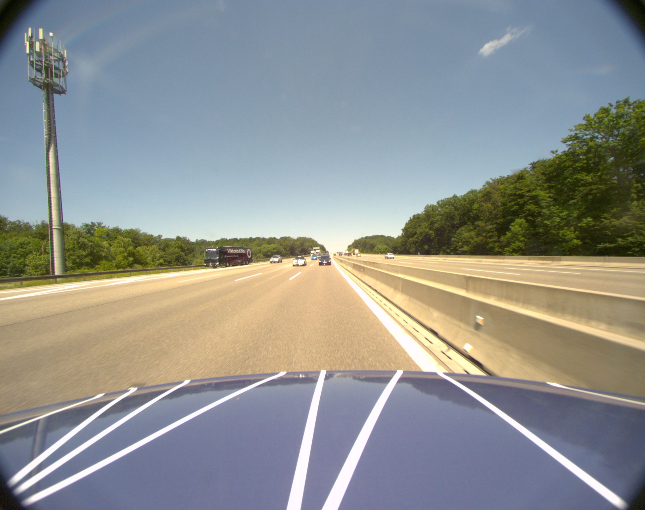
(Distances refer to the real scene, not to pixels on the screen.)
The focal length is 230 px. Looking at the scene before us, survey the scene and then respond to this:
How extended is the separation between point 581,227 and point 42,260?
102 m

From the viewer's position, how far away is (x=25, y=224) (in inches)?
3058

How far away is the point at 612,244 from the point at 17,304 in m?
61.3

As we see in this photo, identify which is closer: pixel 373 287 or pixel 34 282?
pixel 373 287

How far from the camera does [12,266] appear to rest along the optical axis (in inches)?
1471

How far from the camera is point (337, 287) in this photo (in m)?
10.9

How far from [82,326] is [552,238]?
68723 mm

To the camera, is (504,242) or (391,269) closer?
(391,269)

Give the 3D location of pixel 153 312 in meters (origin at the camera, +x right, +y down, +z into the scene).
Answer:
(-5.32, 1.72, 7.08)

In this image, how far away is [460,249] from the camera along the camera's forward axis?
68.1 metres

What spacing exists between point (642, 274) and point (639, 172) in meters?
49.5

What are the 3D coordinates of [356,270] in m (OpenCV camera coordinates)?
(2.32, 0.91, 16.12)

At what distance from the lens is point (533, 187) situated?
5398 centimetres

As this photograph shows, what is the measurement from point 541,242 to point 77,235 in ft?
332

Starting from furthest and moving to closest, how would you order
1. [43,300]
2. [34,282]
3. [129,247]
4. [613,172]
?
[129,247] > [613,172] > [34,282] > [43,300]

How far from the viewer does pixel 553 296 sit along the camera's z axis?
25.8 feet

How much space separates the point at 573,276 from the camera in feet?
45.3

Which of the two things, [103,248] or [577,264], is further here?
[103,248]

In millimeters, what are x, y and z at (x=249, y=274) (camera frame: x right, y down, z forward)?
(-6770, 1529, 20685)

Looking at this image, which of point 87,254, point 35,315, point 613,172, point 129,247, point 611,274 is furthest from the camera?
point 129,247

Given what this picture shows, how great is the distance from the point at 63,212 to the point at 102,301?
49477mm

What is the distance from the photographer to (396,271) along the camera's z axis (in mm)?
13142

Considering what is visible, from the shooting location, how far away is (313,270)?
894 inches
